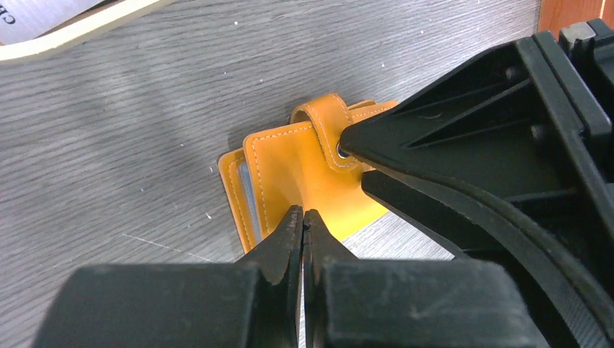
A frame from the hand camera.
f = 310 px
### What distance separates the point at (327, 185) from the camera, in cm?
The point at (327, 185) sits about 15.8 cm away.

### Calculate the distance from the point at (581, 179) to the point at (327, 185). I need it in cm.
They're about 10.1 cm apart.

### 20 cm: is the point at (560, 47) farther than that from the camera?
no

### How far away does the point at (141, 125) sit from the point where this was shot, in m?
The point at (141, 125) sits about 0.118 m away.

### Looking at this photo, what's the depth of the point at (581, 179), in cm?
The camera is 7.5 cm from the point at (581, 179).

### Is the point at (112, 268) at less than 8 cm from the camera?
yes

